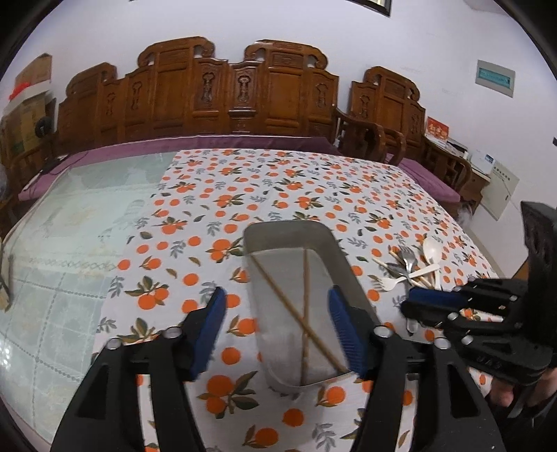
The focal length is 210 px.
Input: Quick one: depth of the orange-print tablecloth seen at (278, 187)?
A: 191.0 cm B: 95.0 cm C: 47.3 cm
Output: C
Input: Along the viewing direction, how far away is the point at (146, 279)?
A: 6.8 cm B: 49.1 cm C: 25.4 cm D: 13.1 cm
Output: C
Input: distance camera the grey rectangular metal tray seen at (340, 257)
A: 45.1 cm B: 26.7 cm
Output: B
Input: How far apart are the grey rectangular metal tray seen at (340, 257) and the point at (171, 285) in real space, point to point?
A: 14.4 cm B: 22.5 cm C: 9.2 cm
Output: B
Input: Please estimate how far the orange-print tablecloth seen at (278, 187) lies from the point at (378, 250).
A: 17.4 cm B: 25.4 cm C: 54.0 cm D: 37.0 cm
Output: B
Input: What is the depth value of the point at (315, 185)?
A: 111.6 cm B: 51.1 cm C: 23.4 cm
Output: B
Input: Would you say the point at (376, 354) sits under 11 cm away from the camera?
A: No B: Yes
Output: B
